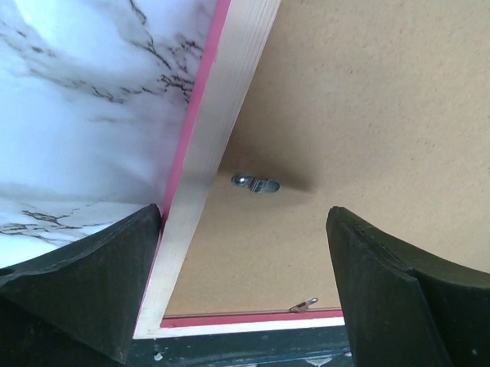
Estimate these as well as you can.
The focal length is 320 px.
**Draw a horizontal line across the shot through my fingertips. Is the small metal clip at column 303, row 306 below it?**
Yes.

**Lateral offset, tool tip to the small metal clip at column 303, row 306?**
4.3 centimetres to the right.

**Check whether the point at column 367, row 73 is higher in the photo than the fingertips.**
Yes.

